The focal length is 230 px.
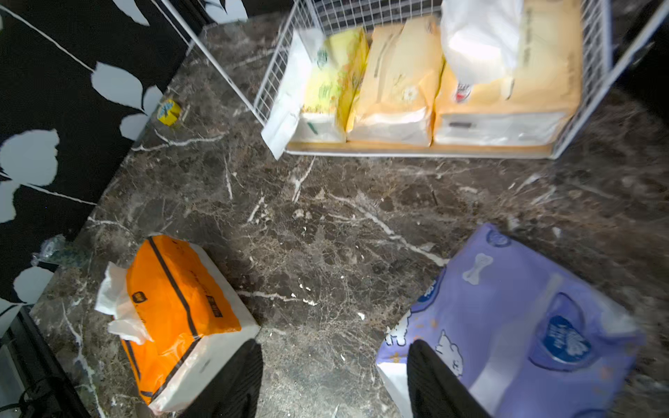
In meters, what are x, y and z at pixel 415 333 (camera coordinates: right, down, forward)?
(0.064, 0.084, 0.177)

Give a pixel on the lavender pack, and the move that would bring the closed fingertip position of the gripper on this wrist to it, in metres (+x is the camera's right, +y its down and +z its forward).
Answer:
[525,318], offset (0.116, 0.007, 0.045)

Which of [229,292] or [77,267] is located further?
[77,267]

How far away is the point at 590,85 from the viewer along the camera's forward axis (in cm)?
17.0

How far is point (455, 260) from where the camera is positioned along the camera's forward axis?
0.18 m

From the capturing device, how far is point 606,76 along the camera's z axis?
151 mm

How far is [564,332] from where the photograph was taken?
0.14 meters

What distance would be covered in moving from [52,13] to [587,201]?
0.82 m

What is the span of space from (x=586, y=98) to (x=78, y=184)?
0.79 meters

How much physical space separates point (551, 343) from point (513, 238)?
91mm

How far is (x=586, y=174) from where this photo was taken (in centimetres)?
20.3

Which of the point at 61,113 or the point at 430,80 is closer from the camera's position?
the point at 430,80

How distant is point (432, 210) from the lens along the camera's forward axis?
0.24 meters

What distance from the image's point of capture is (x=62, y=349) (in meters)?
0.38

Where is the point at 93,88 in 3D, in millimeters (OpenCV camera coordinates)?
(-492, -246, 485)

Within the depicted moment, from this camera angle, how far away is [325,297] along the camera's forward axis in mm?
250

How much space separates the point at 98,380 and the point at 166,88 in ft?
1.92

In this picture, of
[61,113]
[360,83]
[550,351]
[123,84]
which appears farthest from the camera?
[123,84]
